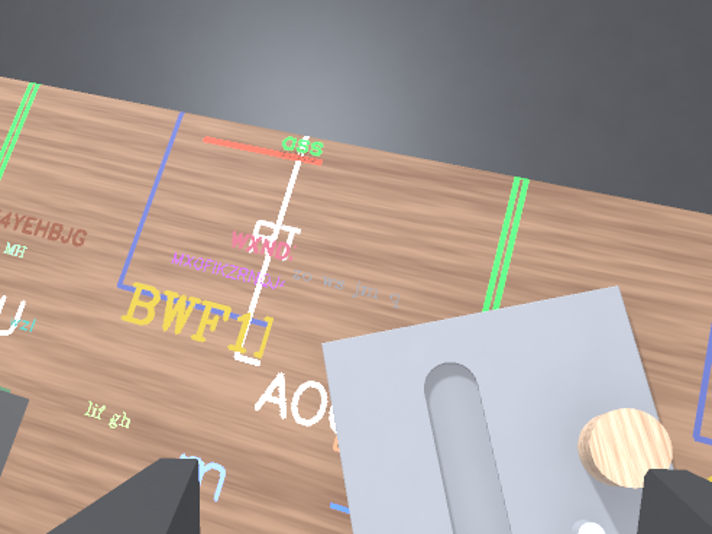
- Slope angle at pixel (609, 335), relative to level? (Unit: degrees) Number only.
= 0
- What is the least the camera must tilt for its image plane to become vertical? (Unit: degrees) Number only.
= 72
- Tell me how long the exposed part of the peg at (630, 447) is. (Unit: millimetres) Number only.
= 30
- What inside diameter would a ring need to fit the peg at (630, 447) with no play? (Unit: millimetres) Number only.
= 35
